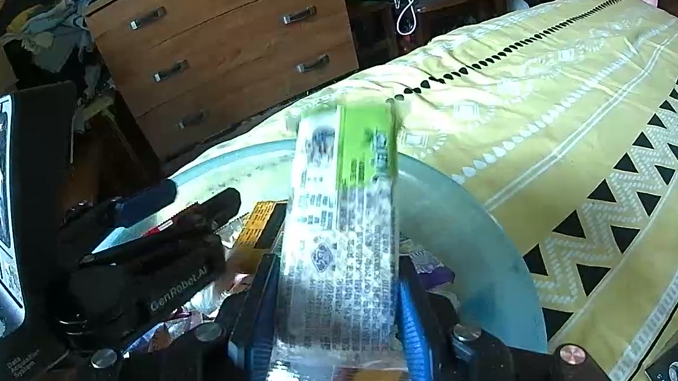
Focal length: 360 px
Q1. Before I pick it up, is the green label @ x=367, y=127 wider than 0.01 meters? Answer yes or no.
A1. Yes.

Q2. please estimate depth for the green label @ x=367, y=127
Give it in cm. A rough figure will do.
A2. Around 13 centimeters.

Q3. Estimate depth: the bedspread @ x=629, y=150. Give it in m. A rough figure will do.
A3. Around 0.36 meters.

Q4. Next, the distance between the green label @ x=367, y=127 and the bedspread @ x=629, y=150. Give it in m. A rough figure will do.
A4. Around 0.44 meters.

